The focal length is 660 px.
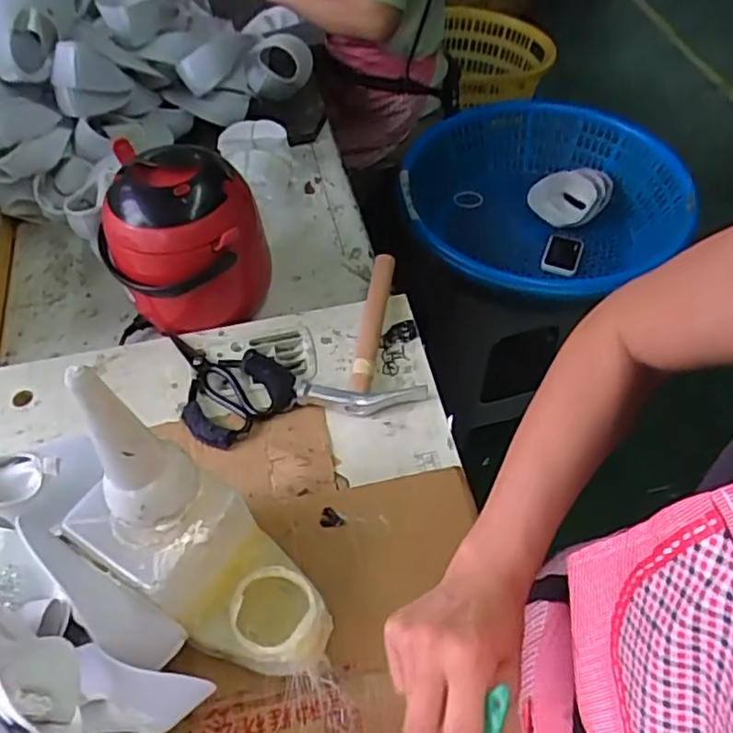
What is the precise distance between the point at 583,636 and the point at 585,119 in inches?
54.43

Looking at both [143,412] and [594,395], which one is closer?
[594,395]

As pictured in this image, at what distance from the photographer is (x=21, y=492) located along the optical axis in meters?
0.665

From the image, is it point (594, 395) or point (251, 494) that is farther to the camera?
point (251, 494)

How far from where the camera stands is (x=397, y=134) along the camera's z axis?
4.825 ft

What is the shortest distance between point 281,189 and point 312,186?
52 millimetres

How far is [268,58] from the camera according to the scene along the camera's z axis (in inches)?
47.01

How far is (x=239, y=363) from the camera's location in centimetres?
78.2

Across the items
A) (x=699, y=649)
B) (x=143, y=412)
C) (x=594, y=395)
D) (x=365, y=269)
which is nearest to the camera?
(x=699, y=649)

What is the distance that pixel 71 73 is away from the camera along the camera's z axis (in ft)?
2.858

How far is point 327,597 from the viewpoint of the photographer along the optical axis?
0.587 meters

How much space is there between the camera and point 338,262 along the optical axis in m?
0.961

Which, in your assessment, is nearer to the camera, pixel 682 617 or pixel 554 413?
pixel 682 617

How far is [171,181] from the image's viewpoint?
73.5 centimetres

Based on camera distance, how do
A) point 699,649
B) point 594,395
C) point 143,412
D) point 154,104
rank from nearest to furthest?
point 699,649 → point 594,395 → point 143,412 → point 154,104

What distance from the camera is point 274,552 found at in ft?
1.917

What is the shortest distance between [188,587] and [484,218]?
1.131 m

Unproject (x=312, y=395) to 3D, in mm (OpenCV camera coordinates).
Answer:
(-60, 32, 733)

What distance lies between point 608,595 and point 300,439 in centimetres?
43.6

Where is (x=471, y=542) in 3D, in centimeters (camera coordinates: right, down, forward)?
(7.1, 11.9, 44.5)

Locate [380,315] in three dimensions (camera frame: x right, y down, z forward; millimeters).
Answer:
(18, -64, 830)

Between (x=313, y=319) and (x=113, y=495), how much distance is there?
0.387 meters

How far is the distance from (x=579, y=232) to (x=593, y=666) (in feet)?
3.700
